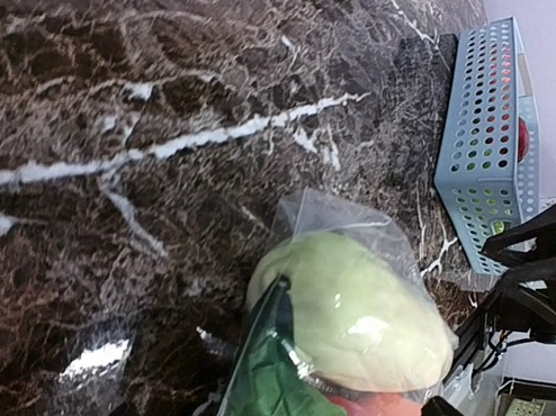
| depth to point x=115, y=371 | 0.13 metres |
| distance camera to point x=496, y=242 | 0.24 metres |
| range point x=435, y=155 to point x=229, y=367 | 0.28 metres |
